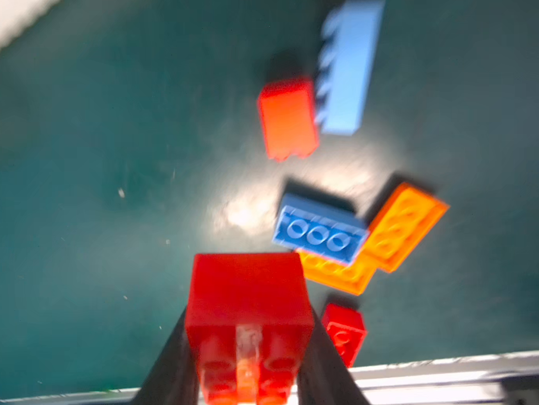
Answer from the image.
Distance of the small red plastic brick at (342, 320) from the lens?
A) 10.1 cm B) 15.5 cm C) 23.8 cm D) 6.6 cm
C)
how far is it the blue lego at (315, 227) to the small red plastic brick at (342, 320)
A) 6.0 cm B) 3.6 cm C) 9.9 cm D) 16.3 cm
C)
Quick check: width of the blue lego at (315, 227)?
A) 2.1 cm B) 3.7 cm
B)
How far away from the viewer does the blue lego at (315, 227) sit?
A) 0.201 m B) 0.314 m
A)
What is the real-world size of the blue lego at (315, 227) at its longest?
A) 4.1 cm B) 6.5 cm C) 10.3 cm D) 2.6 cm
B)
